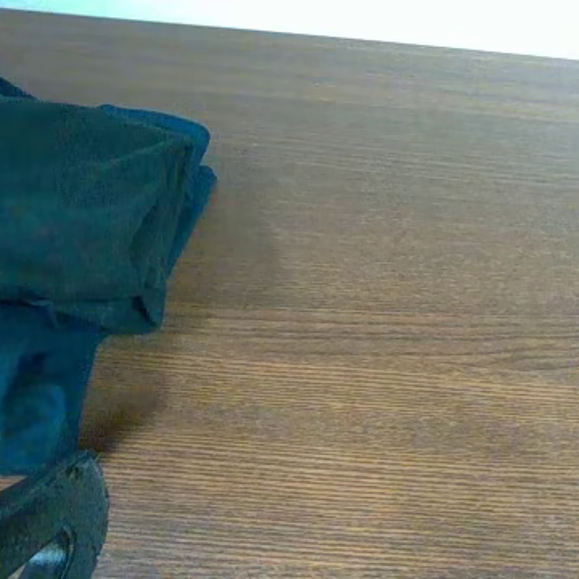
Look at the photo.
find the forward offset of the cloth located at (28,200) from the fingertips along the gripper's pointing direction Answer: 149mm
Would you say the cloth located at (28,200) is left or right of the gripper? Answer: left
